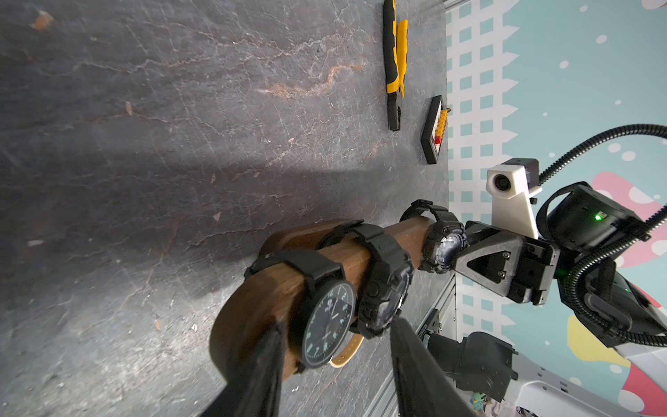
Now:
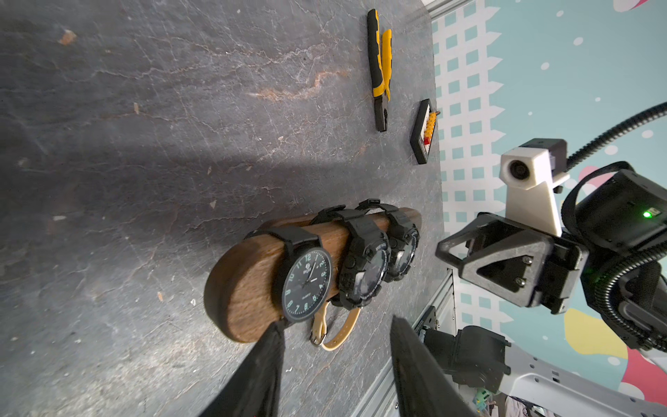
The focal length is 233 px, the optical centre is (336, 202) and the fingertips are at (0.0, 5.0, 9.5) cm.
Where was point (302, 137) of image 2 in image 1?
[313, 138]
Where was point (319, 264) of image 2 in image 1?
[341, 298]
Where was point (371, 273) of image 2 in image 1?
[394, 300]
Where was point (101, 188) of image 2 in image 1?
[86, 205]
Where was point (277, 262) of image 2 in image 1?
[296, 301]
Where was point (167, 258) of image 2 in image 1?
[165, 280]
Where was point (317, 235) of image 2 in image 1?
[339, 263]
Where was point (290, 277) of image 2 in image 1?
[311, 320]
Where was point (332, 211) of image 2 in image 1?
[350, 227]
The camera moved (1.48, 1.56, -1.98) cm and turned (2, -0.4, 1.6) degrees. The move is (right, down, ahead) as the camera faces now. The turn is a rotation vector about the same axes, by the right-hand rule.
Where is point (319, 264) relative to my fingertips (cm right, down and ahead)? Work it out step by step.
In image 1: (341, 298)
Lens distortion: small
Corrected for the turn = (341, 298) rotated by (-2, 0.4, -1.6) degrees = (346, 307)
Parallax in y = 307 - 264 = 43 px
Pixels from centre = 307 - 202 = 105 px
Depth = (focal length * move down - pixels from centre * move ahead) / parallax = (233 * 1.56 - 105 * (-1.98)) / 43 = (363.48 - (-207.9)) / 43 = 571.38 / 43 = 13.3 cm
Right of the camera: about -1.0 cm
Down from the camera: about 3.3 cm
From the fingertips = (right, down, depth) - fingertips = (-1.0, 3.3, 13.3) - (0.0, 5.0, 9.5) = (-1.0, -1.7, 3.8) cm
If I closed now, would that point be between the fingertips? no
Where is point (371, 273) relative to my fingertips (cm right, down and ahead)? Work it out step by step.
In image 1: (394, 300)
Lens distortion: small
Corrected for the turn = (394, 300) rotated by (-2, 0.4, -1.6) degrees = (400, 308)
Parallax in y = 308 - 273 = 35 px
Pixels from centre = 308 - 202 = 106 px
Depth = (focal length * move down - pixels from centre * move ahead) / parallax = (233 * 1.56 - 106 * (-1.98)) / 35 = (363.48 - (-209.88)) / 35 = 573.36 / 35 = 16.4 cm
Right of the camera: about 2.5 cm
Down from the camera: about 4.7 cm
From the fingertips = (right, down, depth) - fingertips = (2.5, 4.7, 16.4) - (0.0, 5.0, 9.5) = (2.5, -0.3, 6.9) cm
If I closed now, would that point be between the fingertips? no
